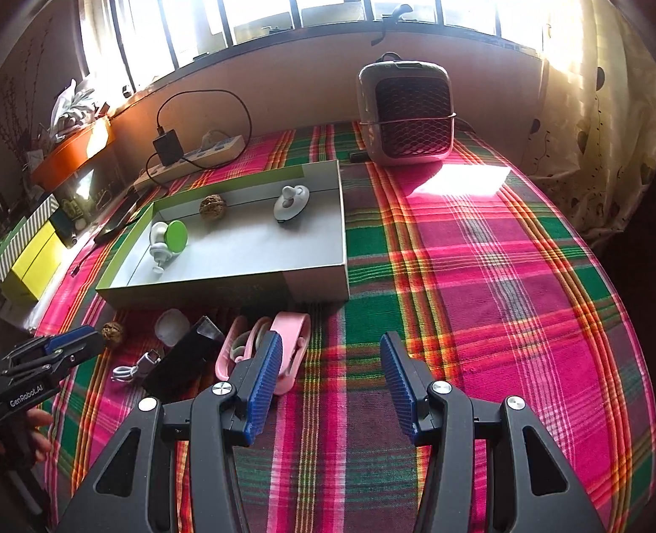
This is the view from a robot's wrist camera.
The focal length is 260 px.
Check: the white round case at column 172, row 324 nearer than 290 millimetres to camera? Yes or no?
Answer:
yes
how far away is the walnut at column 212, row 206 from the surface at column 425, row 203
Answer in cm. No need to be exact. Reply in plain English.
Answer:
Measured in 3D, the distance from the surface at column 425, row 203 to the walnut at column 212, row 206 is 22 centimetres.
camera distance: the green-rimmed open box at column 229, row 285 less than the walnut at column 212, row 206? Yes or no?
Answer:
yes
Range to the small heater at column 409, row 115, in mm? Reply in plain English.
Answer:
The small heater at column 409, row 115 appears at a camera distance of 244 millimetres.
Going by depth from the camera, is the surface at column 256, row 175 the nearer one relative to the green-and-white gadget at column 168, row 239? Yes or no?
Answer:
no
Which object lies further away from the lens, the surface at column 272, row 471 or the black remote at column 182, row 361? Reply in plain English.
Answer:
Seen from the camera, of the surface at column 272, row 471 and the black remote at column 182, row 361 the further one is the black remote at column 182, row 361.
